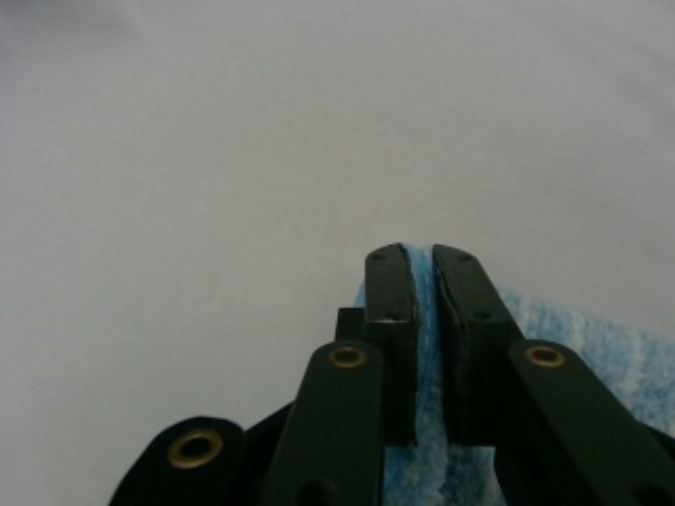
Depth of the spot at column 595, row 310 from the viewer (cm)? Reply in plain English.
13.8 cm.
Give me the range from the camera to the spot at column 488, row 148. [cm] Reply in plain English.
Approximately 17.6 cm.
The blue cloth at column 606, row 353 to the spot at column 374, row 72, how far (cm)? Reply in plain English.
About 15.1 cm.
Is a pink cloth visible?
no
